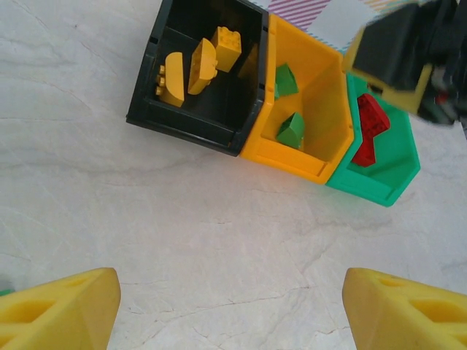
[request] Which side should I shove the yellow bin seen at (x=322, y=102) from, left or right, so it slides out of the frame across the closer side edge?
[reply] left
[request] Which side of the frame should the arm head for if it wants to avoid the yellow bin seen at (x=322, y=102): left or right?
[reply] left
